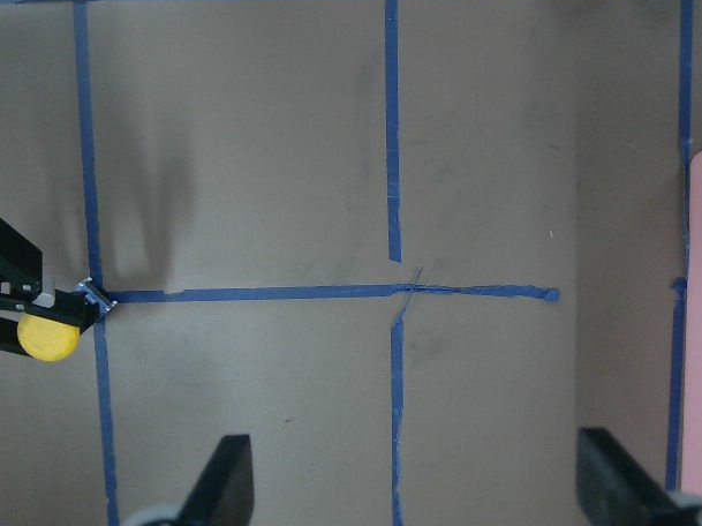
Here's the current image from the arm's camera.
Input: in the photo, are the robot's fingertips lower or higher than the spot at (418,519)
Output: higher
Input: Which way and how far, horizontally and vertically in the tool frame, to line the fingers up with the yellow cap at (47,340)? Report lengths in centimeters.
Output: 22.9 to the left, 2.2 down
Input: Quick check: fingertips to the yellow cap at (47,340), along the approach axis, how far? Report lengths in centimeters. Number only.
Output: 19.1
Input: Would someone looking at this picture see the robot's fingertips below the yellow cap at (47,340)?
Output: yes
